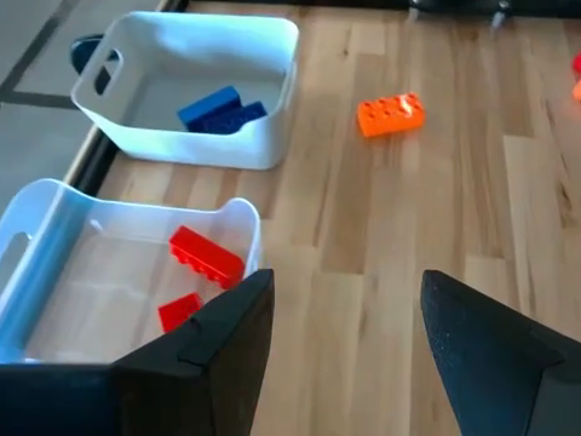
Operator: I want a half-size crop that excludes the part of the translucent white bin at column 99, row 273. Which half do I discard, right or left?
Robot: left
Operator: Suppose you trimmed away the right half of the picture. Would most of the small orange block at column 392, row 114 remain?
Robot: no
